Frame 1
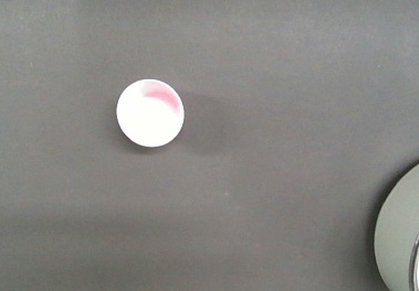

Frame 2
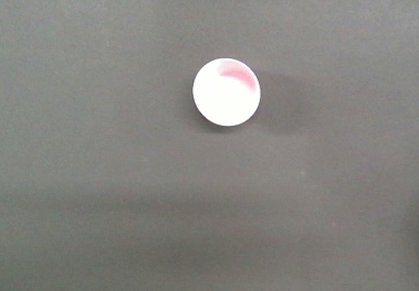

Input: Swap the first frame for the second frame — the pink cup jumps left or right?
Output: Right
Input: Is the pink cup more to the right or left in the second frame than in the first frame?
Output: Right
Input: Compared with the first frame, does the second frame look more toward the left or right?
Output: Left
